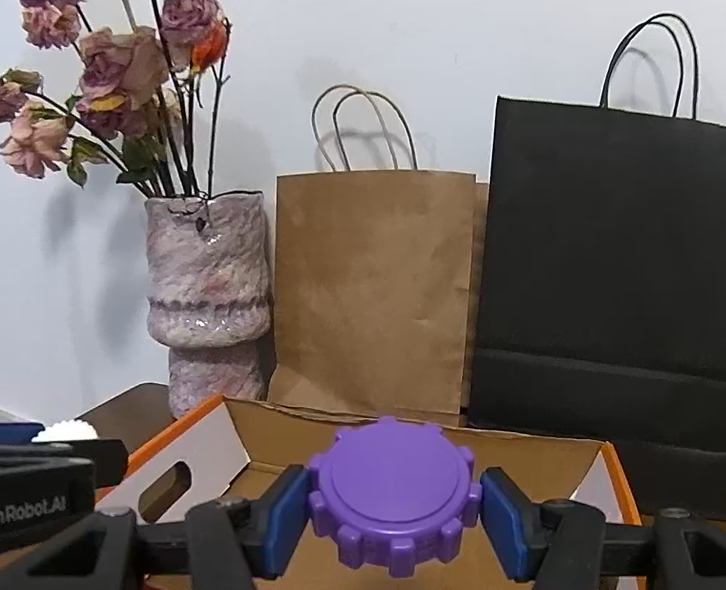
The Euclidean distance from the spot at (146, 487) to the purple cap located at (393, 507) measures 270 millimeters.
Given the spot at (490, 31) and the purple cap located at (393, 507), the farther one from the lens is the spot at (490, 31).
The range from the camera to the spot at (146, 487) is 332 millimeters.
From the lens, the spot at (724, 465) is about 354 millimeters away.
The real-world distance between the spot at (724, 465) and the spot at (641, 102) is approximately 345 millimeters.
